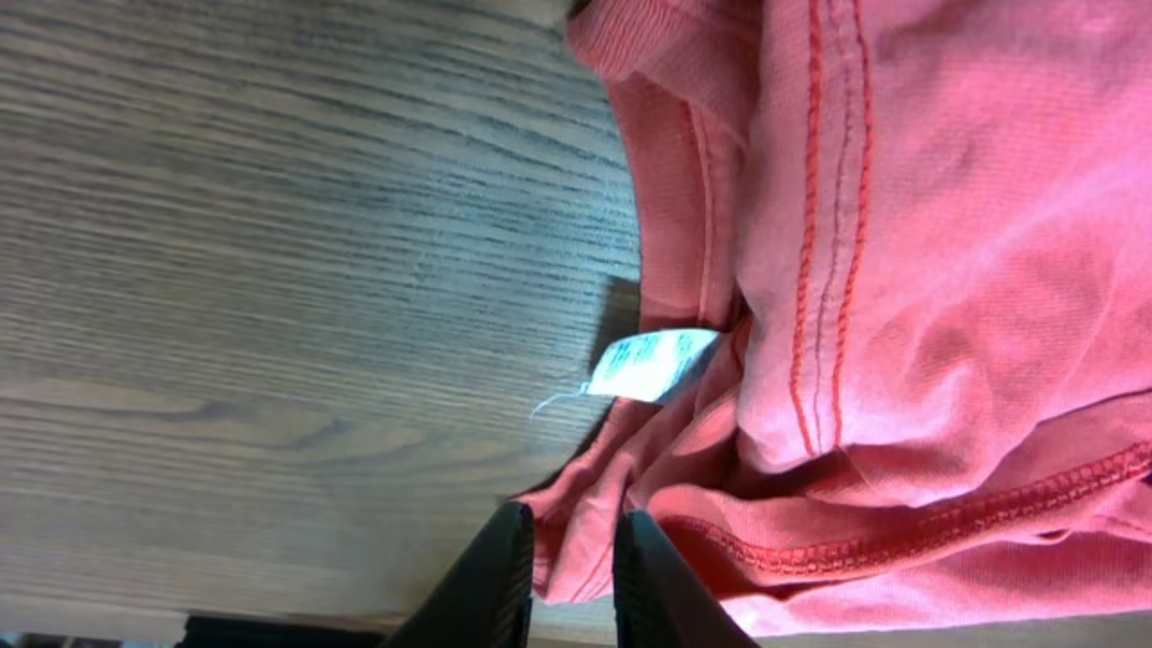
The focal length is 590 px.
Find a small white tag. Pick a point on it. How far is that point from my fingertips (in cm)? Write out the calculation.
Where the fingertips would meet: at (572, 532), depth ≈ 9.5 cm
Small white tag: at (654, 360), depth ≈ 15.3 cm
Forward = object depth - fingertip depth = 15.3 - 9.5 = 5.8 cm
Right of the fingertips ≈ 2.1 cm
Down from the fingertips ≈ -2.5 cm
Total distance = √(forward² + right² + down²) = √(5.8² + 2.1² + (-2.5)²) = 6.7 cm
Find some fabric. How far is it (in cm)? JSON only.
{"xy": [890, 150], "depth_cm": 9.0}
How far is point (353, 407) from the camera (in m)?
0.180
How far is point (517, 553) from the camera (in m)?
0.075
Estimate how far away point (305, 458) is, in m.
0.200
